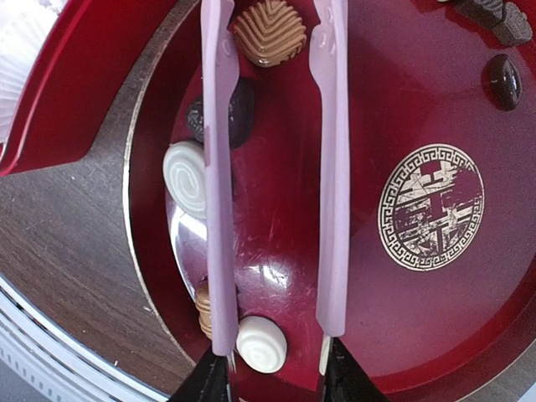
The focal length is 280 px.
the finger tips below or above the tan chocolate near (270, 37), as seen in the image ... Below.
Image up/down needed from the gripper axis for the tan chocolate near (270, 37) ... Up.
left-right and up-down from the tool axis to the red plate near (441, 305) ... 105 millimetres to the right, 34 millimetres down.
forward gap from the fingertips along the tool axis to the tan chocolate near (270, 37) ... 67 millimetres.
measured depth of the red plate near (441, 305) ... 149 millimetres.
